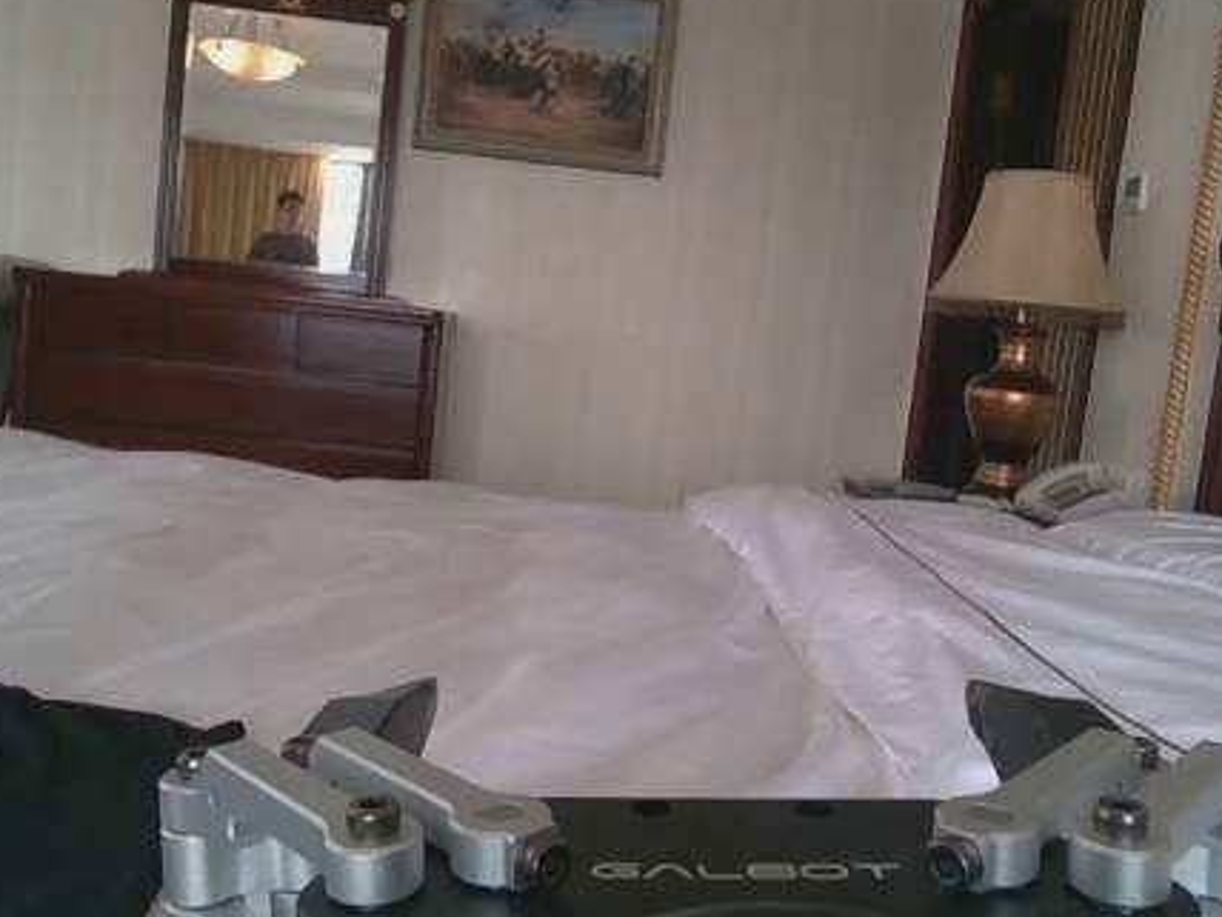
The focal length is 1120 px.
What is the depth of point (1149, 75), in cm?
252.4
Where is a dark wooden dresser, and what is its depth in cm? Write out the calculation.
Pixel: (269, 367)
Endpoints: (17, 347), (435, 385)
Size in the image = √((435 - 17)² + (385 - 347)²) = 420 px
True size ≈ 114.7 cm
Distance from the camera = focal length × true size / size in the image = 1120 × 114.7 / 420 = 305.9 cm
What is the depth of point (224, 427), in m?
3.144
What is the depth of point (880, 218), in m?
3.781
